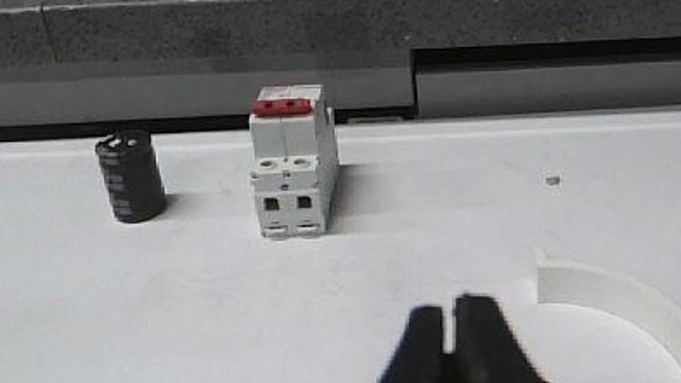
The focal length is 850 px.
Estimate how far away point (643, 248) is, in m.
0.44
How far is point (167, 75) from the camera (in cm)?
57.4
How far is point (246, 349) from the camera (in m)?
0.39
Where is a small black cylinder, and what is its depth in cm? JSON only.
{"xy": [127, 155], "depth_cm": 47.4}
